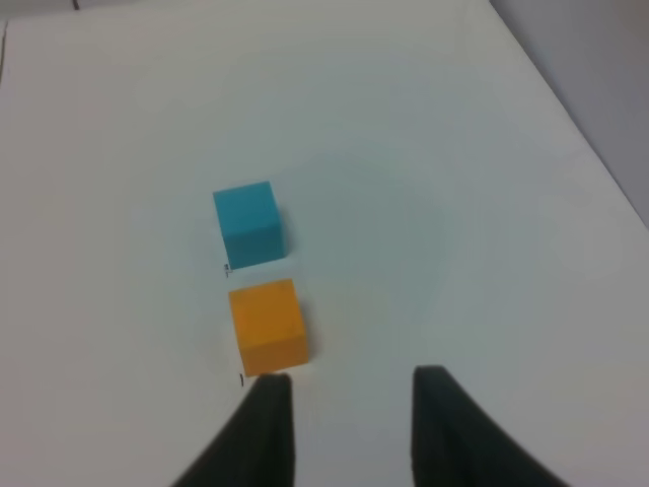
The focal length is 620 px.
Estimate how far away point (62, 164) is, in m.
0.512
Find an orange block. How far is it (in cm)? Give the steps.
Position in the image: (269, 325)
Edges: (259, 285), (278, 369)
Size in pixels = sqrt((278 - 259)**2 + (369 - 285)**2) = 86 px
Actual size ~ 5.4 cm
Depth = focal length * actual size / size in pixels = 620 * 5.4 / 86 = 38.9 cm
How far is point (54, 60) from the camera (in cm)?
60.2
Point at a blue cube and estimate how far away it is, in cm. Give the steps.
Position in the image: (246, 208)
Edges: (242, 187), (259, 263)
Size in pixels = sqrt((259 - 242)**2 + (263 - 187)**2) = 78 px
Actual size ~ 5.6 cm
Depth = focal length * actual size / size in pixels = 620 * 5.6 / 78 = 44.5 cm
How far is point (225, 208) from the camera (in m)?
0.425
